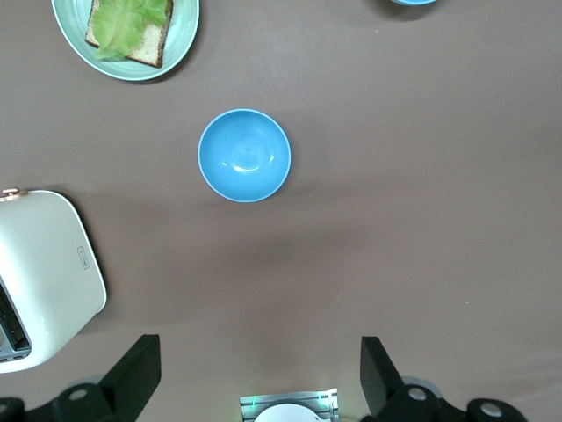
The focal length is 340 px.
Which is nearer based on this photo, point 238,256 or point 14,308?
point 14,308

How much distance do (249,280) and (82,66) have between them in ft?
1.395

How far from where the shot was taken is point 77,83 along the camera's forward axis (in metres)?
0.508

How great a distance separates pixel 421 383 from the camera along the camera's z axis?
0.669m

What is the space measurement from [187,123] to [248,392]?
1.717 feet

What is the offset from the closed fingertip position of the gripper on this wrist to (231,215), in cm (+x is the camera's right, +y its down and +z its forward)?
(-7.7, -6.1, 40.4)

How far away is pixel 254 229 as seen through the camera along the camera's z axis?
57.6 cm

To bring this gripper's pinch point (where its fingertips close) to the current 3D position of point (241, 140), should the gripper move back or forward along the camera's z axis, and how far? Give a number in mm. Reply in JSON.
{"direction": "forward", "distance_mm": 353}

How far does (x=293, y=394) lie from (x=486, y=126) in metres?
0.598

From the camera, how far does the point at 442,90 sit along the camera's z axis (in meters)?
0.512

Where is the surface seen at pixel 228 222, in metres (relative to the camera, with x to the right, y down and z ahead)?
(-0.092, 0.014, 0.572)

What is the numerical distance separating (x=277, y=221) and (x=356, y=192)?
0.137m

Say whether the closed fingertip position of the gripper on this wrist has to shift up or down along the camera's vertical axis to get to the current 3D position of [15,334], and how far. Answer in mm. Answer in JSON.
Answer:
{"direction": "down", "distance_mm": 103}

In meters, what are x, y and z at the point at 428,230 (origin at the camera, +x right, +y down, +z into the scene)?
(0.245, 0.027, 0.577)

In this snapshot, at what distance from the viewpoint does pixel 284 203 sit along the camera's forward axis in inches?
22.16

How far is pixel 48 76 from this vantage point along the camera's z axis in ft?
1.654

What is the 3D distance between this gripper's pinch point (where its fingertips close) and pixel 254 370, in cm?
55.3

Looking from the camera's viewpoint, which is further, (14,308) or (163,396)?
(163,396)

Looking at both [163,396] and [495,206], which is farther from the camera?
[163,396]

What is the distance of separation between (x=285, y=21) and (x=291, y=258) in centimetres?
36.7

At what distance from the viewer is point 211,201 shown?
562mm

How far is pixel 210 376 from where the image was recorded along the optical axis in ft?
2.179

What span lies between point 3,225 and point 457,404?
838mm

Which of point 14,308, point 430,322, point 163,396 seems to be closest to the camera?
point 14,308

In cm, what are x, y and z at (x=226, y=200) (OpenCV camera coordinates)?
(-9.5, -2.4, 56.1)

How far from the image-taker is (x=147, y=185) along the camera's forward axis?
553 mm

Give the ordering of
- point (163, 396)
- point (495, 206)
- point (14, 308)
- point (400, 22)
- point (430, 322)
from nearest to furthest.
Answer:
point (14, 308) → point (400, 22) → point (495, 206) → point (430, 322) → point (163, 396)
